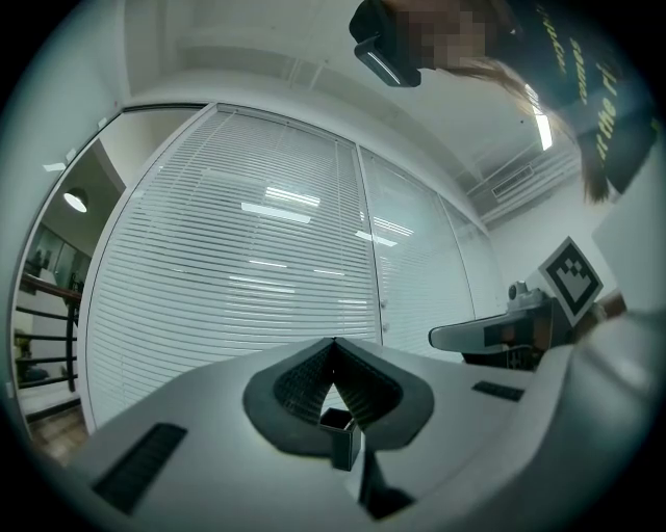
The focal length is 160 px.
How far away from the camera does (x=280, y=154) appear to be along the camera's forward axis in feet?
2.374

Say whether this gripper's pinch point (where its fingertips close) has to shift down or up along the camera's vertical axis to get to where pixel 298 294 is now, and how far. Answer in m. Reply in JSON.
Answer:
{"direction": "down", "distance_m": 0.056}

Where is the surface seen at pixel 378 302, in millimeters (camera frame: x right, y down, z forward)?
(186, 167, 629)

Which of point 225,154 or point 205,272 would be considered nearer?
point 205,272

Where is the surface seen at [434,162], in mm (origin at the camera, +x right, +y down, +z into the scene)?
(1732, -1732, 2147)

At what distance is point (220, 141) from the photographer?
586mm

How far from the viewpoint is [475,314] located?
1.018 m

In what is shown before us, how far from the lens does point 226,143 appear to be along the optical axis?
598mm

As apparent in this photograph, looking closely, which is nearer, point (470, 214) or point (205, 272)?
point (205, 272)

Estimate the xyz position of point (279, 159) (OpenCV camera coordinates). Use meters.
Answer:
(-0.283, -0.542, 0.708)

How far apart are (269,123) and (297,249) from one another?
955mm

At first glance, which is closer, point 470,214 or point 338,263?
point 338,263

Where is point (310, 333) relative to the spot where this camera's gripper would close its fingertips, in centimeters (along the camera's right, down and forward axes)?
(-8.5, 18.2, 38.4)

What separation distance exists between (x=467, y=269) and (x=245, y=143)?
1.936 m

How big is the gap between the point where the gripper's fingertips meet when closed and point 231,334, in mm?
449

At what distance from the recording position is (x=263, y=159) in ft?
2.182

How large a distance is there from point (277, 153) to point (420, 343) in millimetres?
1230

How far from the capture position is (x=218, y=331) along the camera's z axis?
378mm

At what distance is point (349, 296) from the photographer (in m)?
0.599

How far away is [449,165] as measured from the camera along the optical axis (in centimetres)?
220.9

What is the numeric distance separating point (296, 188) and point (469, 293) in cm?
152.9

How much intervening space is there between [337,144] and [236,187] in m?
0.842

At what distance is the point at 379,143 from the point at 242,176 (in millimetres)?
1369

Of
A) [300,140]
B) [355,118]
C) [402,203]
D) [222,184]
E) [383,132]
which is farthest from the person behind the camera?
[383,132]

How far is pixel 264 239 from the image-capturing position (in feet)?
1.776

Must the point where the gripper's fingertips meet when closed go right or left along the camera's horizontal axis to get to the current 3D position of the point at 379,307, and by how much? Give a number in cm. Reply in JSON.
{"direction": "right", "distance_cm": 18.1}

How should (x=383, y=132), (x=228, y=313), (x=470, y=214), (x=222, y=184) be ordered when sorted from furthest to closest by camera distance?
(x=470, y=214) > (x=383, y=132) > (x=222, y=184) > (x=228, y=313)
